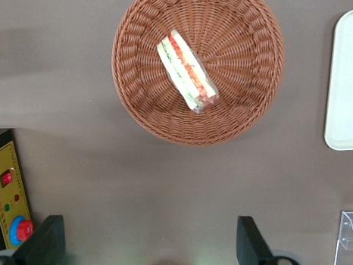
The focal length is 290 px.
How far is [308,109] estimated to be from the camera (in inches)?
22.70

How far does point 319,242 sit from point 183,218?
1.037 feet

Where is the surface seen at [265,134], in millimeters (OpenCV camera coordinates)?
(180, 5, 596)

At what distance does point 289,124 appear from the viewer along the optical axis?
1.927 feet

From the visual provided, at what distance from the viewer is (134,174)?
24.96 inches

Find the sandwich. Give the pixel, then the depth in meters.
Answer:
[187,72], 0.465 meters

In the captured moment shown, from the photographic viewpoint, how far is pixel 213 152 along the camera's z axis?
0.611 metres

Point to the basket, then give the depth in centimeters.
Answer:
(248, 32), 51.8 centimeters

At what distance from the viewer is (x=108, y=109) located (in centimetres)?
58.9

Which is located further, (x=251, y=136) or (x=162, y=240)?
(x=162, y=240)

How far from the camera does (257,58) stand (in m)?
0.531

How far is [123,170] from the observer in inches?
24.88

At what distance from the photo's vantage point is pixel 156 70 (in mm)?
549

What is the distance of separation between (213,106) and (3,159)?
423 mm

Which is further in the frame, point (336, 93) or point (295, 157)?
point (295, 157)

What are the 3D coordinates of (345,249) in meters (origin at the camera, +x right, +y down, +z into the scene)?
(0.389, 0.269, 0.679)

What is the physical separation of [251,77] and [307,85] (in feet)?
0.367

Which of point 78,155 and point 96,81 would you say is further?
point 78,155

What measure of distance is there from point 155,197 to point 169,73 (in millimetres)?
295
